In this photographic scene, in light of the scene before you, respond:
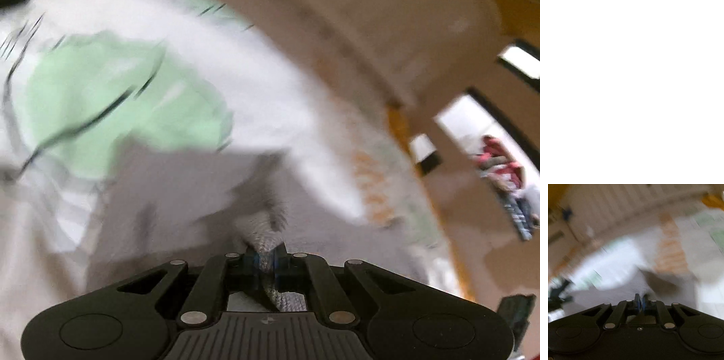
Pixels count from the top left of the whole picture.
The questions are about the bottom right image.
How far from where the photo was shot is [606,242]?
965 millimetres

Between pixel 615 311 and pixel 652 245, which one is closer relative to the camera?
pixel 615 311

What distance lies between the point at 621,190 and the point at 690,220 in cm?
75.2

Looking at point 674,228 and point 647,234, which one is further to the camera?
point 647,234

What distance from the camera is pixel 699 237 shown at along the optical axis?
27.4 centimetres

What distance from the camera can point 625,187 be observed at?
2.364 ft

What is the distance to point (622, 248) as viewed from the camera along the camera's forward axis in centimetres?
54.5

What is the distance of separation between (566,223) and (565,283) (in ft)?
3.662

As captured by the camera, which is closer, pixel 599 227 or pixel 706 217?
pixel 706 217

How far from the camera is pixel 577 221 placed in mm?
1089

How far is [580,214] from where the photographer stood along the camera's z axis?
1012 millimetres

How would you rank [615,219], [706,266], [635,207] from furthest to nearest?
[615,219] > [635,207] > [706,266]

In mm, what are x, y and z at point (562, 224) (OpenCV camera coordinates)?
(-1072, -684, 1062)

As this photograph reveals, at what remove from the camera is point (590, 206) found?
926 millimetres

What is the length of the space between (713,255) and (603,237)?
1.136 metres

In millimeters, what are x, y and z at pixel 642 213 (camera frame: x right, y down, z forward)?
(52, -570, 861)

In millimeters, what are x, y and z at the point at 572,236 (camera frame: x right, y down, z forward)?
(-948, -529, 1213)

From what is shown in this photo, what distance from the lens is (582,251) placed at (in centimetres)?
113.2

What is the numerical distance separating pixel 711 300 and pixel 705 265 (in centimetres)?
8.8

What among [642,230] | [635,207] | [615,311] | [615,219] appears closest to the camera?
[615,311]

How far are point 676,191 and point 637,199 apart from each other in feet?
1.236

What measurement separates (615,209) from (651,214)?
385 mm

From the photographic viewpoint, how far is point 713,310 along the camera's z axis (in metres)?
0.113
